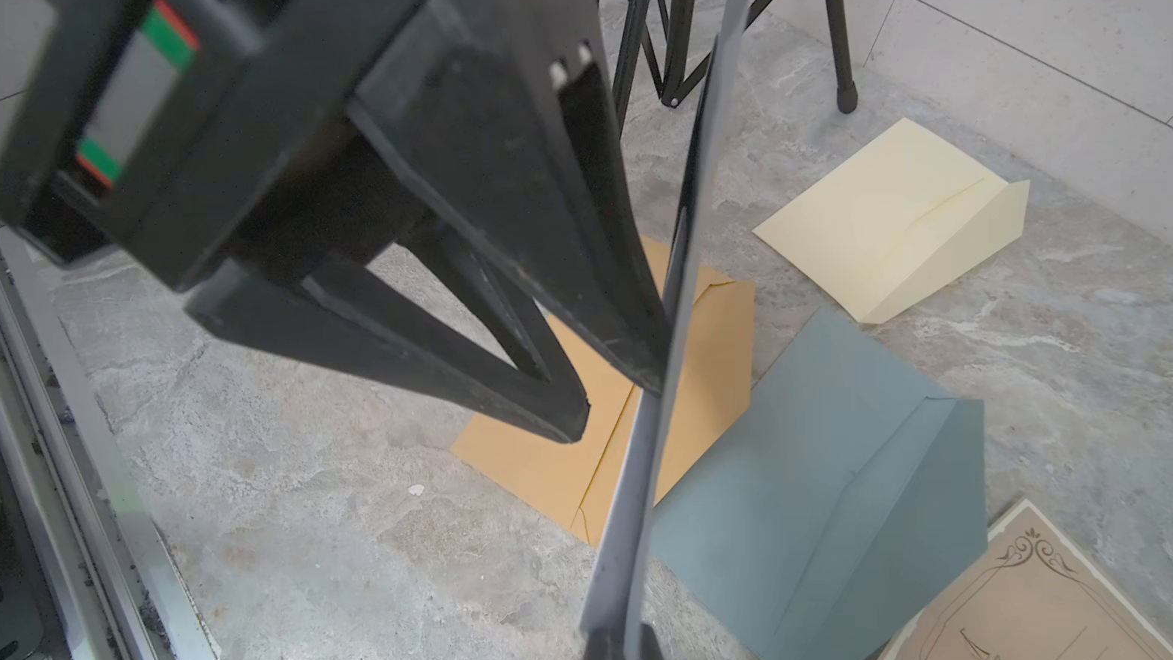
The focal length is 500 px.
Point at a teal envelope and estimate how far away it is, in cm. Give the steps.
Pixel: (821, 522)
Endpoints: (733, 633), (938, 385)
Size in pixels = √((938 − 733)² + (633 − 385)²) = 322 px
True size ≈ 22.0 cm
Depth = focal length × true size ÷ size in pixels = 500 × 22.0 ÷ 322 = 34.2 cm
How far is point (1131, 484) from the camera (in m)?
0.335
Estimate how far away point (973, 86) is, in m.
0.473
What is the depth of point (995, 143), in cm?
48.3
